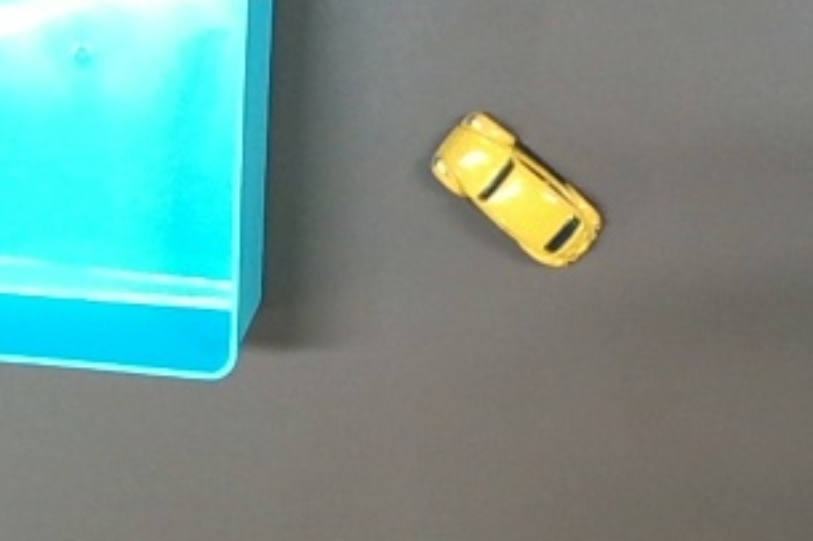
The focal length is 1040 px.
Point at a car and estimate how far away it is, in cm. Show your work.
Pixel: (518, 187)
Edges: (449, 136), (587, 249)
Apparent size = sqrt((587 - 449)^2 + (249 - 136)^2) = 178 px
True size: about 10.5 cm
Distance = focal length * true size / apparent size = 1040 * 10.5 / 178 = 61.3 cm
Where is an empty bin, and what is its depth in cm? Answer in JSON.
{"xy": [257, 51], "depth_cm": 55.8}
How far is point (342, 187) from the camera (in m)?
0.63
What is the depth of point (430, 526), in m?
0.67
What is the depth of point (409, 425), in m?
0.66
